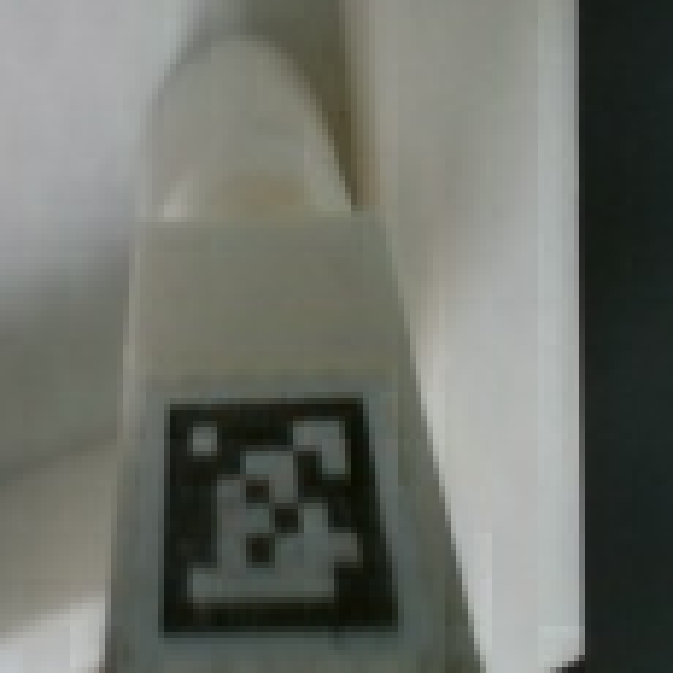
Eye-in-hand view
From the viewpoint of this photo, the spot at x=640, y=318 is 17.3 centimeters away.
Behind the spot at x=248, y=160, at a greater camera distance, sits the spot at x=102, y=289, by 2.3 centimeters.
The real-world distance between the spot at x=248, y=160 and the spot at x=318, y=166 is approximately 1.1 centimeters.
The z-distance from the camera to the spot at x=313, y=67 is 14.8 centimeters.
The 3D distance between the spot at x=38, y=418 and the spot at x=640, y=318 comes to 10.7 centimeters.
The depth of the spot at x=38, y=418 is 15.4 centimeters.
